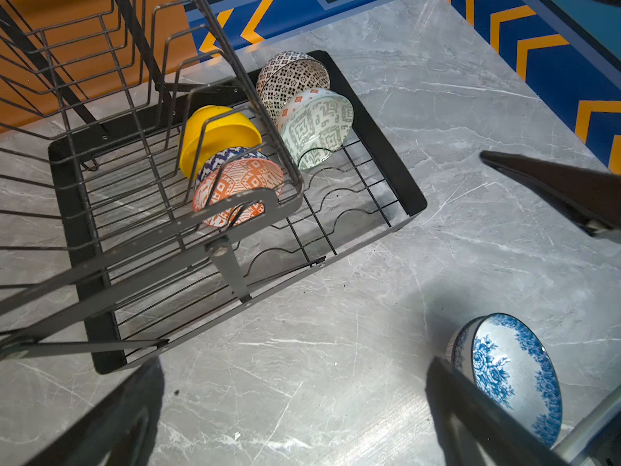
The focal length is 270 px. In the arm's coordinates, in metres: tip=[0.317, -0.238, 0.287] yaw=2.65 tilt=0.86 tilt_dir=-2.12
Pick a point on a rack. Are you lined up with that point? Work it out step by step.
Rack: at (132, 196)
Where the gripper would land if lowered vertically: (280, 349)
Offset right in the image ~ -0.218 m
Offset up in the image ~ 0.193 m
Image right, in the arm's axes = (cos(yaw), sin(yaw)) = (cos(2.65), sin(2.65)) = (-0.882, 0.472)
Image up, in the arm's axes = (-sin(yaw), cos(yaw)) = (-0.472, -0.882)
Move = offset right * image right + offset up * image up = -0.218 * (-0.882, 0.472) + 0.193 * (-0.472, -0.882) = (0.101, -0.273) m
Goal = tip + move = (0.317, -0.238) + (0.101, -0.273) = (0.418, -0.511) m
Distance to move = sqrt(0.101**2 + (-0.273)**2) = 0.291 m
Lined up (within 0.02 m)? 0.291 >= 0.02, so no
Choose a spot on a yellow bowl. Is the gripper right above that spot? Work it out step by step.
Yellow bowl: at (232, 130)
Where the gripper would land if lowered vertically: (280, 349)
Offset right in the image ~ -0.064 m
Offset up in the image ~ 0.232 m
Image right, in the arm's axes = (cos(yaw), sin(yaw)) = (cos(2.65), sin(2.65)) = (-0.882, 0.472)
Image up, in the arm's axes = (-sin(yaw), cos(yaw)) = (-0.472, -0.882)
Move = offset right * image right + offset up * image up = -0.064 * (-0.882, 0.472) + 0.232 * (-0.472, -0.882) = (-0.053, -0.235) m
Goal = tip + move = (0.317, -0.238) + (-0.053, -0.235) = (0.264, -0.473) m
Distance to move = sqrt((-0.053)**2 + (-0.235)**2) = 0.241 m
Lined up (within 0.02 m)? 0.241 >= 0.02, so no
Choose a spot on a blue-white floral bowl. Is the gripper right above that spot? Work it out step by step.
Blue-white floral bowl: at (497, 351)
Where the gripper would land if lowered vertically: (280, 349)
Offset right in the image ~ 0.264 m
Offset up in the image ~ -0.005 m
Image right, in the arm's axes = (cos(yaw), sin(yaw)) = (cos(2.65), sin(2.65)) = (-0.882, 0.472)
Image up, in the arm's axes = (-sin(yaw), cos(yaw)) = (-0.472, -0.882)
Move = offset right * image right + offset up * image up = 0.264 * (-0.882, 0.472) + (-0.005) * (-0.472, -0.882) = (-0.230, 0.129) m
Goal = tip + move = (0.317, -0.238) + (-0.230, 0.129) = (0.087, -0.109) m
Distance to move = sqrt((-0.230)**2 + 0.129**2) = 0.264 m
Lined up (within 0.02 m)? 0.264 >= 0.02, so no
